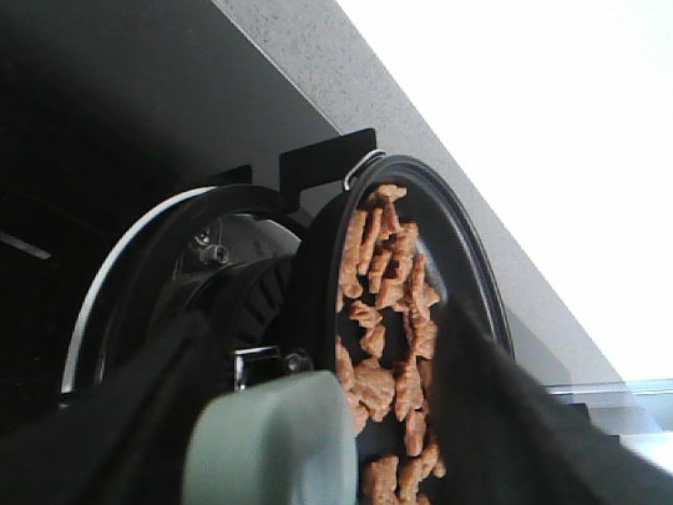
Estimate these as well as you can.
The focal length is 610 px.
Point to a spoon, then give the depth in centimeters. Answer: no spoon in view
